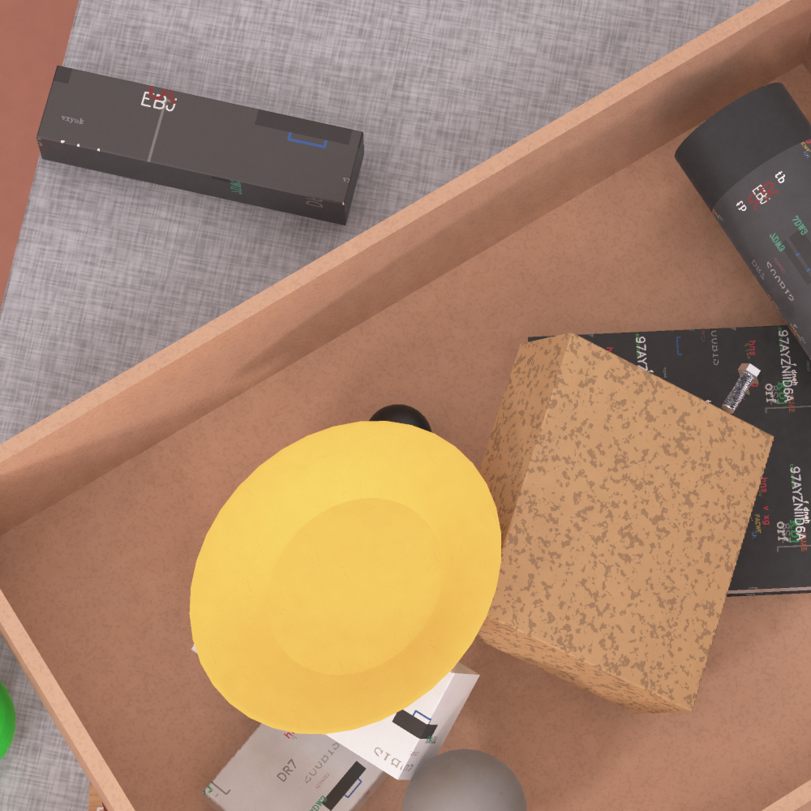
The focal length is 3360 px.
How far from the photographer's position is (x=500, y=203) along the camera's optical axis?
1948mm

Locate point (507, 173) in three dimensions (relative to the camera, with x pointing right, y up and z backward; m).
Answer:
(0.058, 0.132, -1.907)

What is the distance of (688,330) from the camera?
197.4cm

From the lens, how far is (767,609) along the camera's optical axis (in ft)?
6.35

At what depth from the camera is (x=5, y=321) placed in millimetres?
1995

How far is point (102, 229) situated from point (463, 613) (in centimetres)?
37.9

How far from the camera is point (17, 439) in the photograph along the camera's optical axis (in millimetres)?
1847

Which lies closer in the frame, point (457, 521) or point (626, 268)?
point (457, 521)

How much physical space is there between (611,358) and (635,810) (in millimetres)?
259

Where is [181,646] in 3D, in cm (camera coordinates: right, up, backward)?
(-12.9, -13.9, -193.1)

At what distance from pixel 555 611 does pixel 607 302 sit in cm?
24.9

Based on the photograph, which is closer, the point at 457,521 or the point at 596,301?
the point at 457,521

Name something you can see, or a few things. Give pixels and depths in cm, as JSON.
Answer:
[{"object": "box", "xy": [293, 775], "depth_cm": 188.0}]

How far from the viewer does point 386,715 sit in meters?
1.77

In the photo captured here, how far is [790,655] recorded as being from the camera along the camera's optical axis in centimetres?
192.8

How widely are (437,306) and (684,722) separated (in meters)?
0.29

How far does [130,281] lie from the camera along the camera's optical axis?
2003 mm
